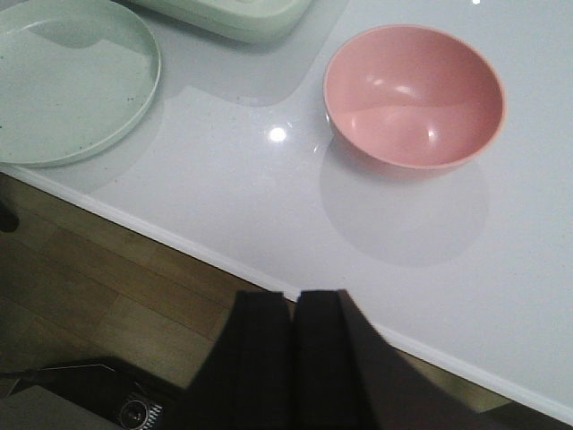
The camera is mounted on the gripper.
### I need to know which is nearer the camera, the surface at (97,296) or the surface at (178,62).
The nearer one is the surface at (178,62).

### What's nearer the camera in this picture, the surface at (314,193) or the surface at (63,217)?
The surface at (314,193).

### From the camera, how far is the surface at (212,196), in inches?
That's 14.1 in.

### Depth to the surface at (394,214), please. [inches]
Roughly 14.0 in from the viewpoint.

### Quick one: depth of the surface at (245,211), in inches?
Looks like 14.0 in.

### how far the surface at (394,214) from the surface at (63,217)
[inches]
Somewhere around 42.8 in.

